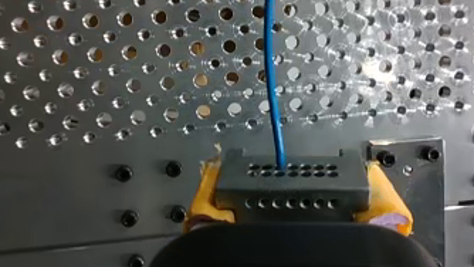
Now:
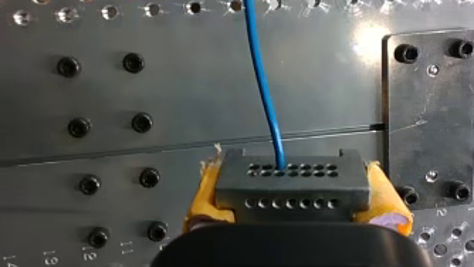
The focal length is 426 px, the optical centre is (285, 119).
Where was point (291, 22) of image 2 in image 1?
[295, 134]
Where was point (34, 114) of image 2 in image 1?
[95, 209]
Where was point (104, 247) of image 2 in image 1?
out of view
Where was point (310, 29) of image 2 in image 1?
[309, 139]
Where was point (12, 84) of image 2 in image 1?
[78, 187]
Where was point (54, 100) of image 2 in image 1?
[110, 198]
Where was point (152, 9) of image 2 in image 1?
[188, 128]
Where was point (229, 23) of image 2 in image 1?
[246, 137]
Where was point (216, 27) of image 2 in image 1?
[236, 140]
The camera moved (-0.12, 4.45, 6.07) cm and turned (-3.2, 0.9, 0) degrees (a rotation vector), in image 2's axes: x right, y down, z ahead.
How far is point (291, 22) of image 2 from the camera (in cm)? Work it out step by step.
Same point in image 1: (295, 134)
Lens distortion: small
With the camera's turn undone = (295, 134) rotated by (3.2, -0.9, 0) degrees = (288, 110)
Disparity in y = 110 - 22 = 88 px
Pixels from centre = 110 - 119 = -9 px
Depth = (focal length * move down - pixels from centre * move ahead) / disparity = (426 * 4.45 - (-9) * 6.07) / 88 = (1895.7 - (-54.63)) / 88 = 1950.33 / 88 = 22.2 cm
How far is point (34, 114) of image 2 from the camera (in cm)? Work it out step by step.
Same point in image 1: (95, 209)
Lens distortion: small
With the camera's turn undone = (95, 209) rotated by (3.2, -0.9, 0) degrees = (89, 185)
Disparity in y = 185 - 114 = 71 px
Pixels from centre = 185 - 119 = 66 px
Depth = (focal length * move down - pixels from centre * move ahead) / disparity = (426 * 4.45 - 66 * 6.07) / 71 = (1895.7 - 400.62) / 71 = 1495.08 / 71 = 21.1 cm
